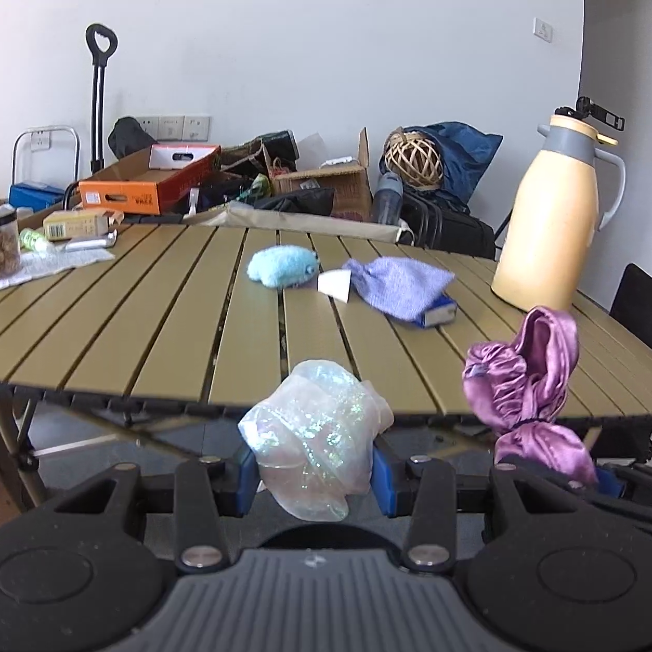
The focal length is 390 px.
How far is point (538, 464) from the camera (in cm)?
16.2
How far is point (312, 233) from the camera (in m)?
0.741
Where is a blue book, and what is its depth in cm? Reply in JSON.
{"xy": [438, 313], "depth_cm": 42.6}
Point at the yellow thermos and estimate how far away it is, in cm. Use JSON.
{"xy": [553, 213], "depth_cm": 45.6}
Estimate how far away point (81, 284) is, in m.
0.422
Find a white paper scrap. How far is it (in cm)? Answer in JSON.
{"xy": [336, 284], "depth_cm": 46.5}
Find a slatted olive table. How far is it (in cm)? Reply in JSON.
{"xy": [164, 323], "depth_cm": 36.6}
